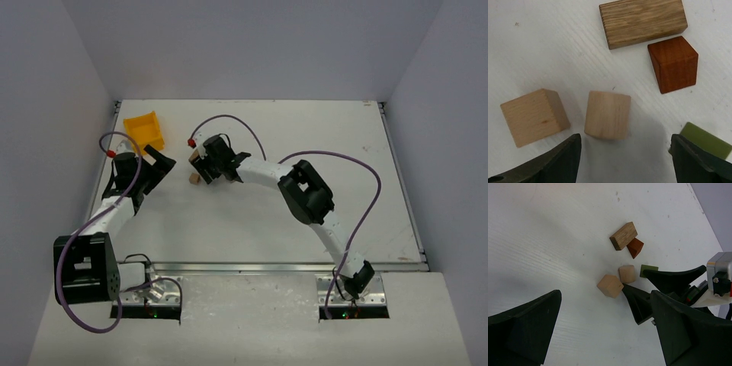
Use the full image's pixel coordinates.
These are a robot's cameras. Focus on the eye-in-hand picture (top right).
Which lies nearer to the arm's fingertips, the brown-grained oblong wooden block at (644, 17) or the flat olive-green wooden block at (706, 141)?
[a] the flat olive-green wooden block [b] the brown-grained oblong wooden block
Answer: [a] the flat olive-green wooden block
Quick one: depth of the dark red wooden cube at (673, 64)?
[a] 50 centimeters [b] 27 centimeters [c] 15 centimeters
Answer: [c] 15 centimeters
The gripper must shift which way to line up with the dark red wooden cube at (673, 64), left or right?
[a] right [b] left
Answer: [a] right
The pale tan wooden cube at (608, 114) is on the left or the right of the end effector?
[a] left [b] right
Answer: [a] left
